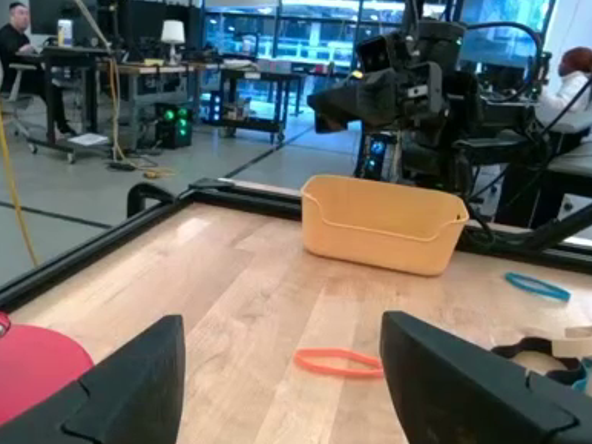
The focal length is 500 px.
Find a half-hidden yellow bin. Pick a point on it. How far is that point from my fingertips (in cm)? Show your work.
Where the fingertips would meet: pixel (280, 328), depth ≈ 11.0 cm
Half-hidden yellow bin: pixel (371, 235), depth ≈ 59.8 cm
Ahead = object depth − fingertip depth = 59.8 − 11.0 = 48.8 cm
Right of the fingertips ≈ 15.6 cm
Down from the fingertips ≈ -2.6 cm
Distance = √(ahead² + right² + down²) = √(48.8² + 15.6² + (-2.6)²) = 51.3 cm
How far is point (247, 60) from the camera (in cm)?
473.0
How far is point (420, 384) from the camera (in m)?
0.087
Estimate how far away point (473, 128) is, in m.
0.652
